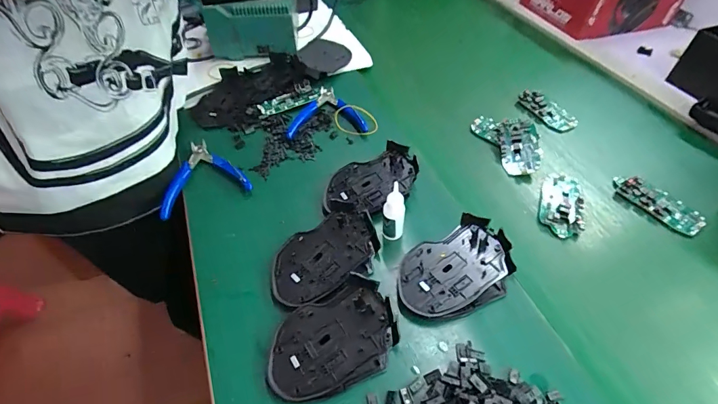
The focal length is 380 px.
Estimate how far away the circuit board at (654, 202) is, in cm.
45.1
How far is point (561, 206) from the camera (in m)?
0.447
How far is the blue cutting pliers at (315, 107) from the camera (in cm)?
55.1
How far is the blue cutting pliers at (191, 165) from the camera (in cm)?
47.7
